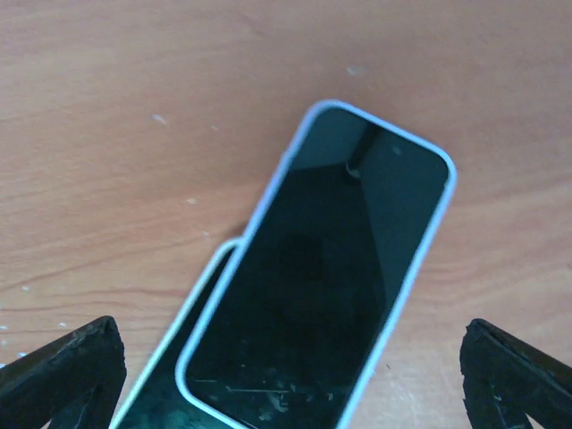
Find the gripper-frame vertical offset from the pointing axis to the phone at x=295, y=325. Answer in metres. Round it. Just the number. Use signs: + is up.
-0.04
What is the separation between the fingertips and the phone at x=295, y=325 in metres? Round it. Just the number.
0.06
